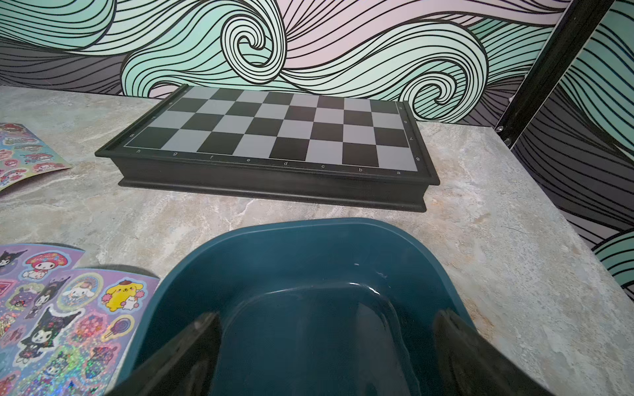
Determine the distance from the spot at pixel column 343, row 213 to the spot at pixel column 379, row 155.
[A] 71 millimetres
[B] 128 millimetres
A
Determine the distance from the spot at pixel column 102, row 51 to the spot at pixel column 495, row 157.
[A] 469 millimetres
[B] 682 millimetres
B
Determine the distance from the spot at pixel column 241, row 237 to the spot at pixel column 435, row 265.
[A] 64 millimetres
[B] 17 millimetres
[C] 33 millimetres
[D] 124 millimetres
D
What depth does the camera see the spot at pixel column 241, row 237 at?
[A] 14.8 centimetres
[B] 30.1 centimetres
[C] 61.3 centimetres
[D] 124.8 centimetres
A
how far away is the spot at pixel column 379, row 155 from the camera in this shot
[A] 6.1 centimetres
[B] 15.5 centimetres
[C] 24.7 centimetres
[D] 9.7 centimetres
C
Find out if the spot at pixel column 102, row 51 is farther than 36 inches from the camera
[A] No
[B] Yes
A
